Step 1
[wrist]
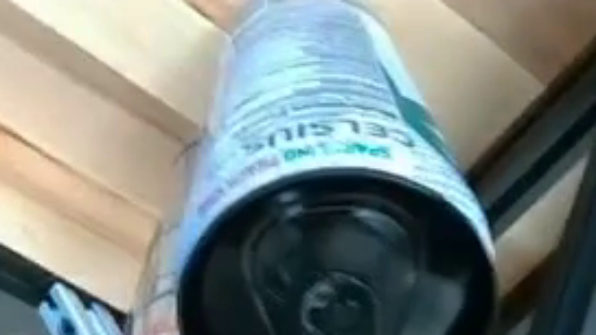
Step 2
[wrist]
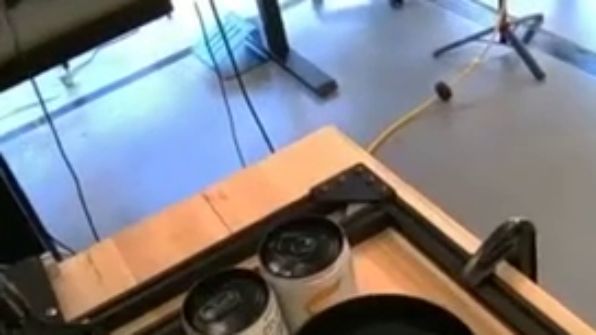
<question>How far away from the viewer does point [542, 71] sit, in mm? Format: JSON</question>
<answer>{"answer_mm": 2331}</answer>
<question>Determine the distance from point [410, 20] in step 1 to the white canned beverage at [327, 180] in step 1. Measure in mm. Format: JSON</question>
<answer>{"answer_mm": 160}</answer>
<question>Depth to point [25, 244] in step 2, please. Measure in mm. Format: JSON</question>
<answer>{"answer_mm": 996}</answer>
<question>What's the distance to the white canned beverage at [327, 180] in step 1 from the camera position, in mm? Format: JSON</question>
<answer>{"answer_mm": 113}</answer>
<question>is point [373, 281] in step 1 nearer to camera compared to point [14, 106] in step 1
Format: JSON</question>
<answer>{"answer": true}</answer>
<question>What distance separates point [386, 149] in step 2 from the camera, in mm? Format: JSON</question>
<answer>{"answer_mm": 2180}</answer>
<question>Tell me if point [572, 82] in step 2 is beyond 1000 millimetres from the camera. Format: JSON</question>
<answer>{"answer": true}</answer>
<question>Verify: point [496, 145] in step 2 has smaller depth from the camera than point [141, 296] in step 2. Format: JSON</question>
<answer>{"answer": false}</answer>
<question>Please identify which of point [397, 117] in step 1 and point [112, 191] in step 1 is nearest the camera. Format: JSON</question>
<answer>{"answer": "point [397, 117] in step 1"}</answer>
